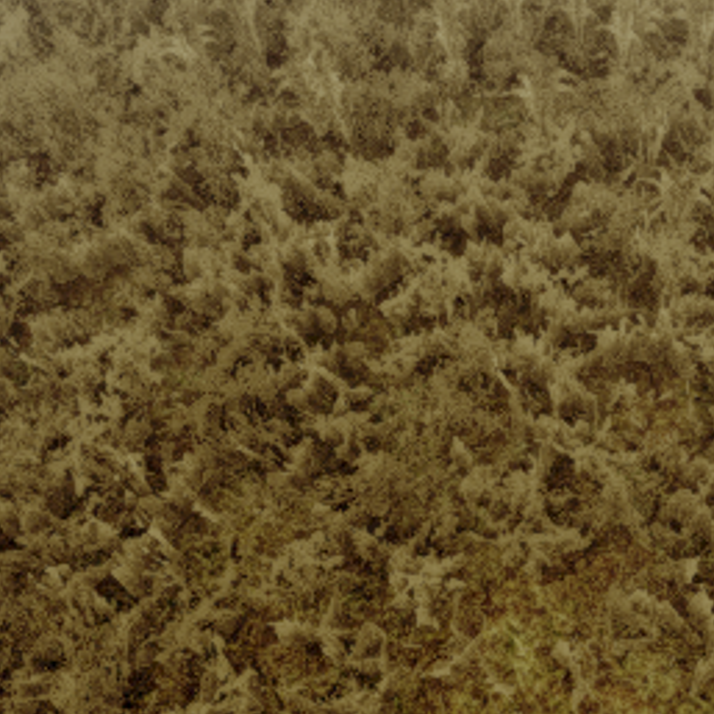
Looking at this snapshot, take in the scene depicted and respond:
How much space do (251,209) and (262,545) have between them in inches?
79.3

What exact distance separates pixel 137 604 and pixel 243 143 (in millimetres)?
2695

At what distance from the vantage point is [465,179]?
17.3ft

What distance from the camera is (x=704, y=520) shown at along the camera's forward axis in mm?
4200

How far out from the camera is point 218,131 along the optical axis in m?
5.84

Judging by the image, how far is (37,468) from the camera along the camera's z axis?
4.82 meters

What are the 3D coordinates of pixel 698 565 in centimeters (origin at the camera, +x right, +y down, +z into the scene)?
(164, 97, 429)

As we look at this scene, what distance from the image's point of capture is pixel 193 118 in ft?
18.9

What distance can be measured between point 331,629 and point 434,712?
59cm

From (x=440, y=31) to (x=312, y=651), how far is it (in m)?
3.75

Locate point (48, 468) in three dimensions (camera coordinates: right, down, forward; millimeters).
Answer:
(-1547, 530, 4704)

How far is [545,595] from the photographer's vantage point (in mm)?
4387

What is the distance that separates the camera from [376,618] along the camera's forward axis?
4522 mm

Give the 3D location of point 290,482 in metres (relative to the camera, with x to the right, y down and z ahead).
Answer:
(-0.33, 0.62, 4.76)

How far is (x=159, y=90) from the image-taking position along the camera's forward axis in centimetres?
595

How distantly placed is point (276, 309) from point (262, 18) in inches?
108

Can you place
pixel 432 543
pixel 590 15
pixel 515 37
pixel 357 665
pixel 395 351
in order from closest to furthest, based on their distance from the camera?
pixel 357 665
pixel 432 543
pixel 395 351
pixel 590 15
pixel 515 37

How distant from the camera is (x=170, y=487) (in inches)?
187

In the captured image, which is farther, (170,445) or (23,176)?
(23,176)

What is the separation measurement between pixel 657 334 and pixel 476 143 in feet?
6.02

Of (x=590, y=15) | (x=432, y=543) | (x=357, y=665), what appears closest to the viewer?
(x=357, y=665)

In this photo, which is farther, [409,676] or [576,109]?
[576,109]

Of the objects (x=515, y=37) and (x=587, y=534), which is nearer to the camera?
(x=587, y=534)
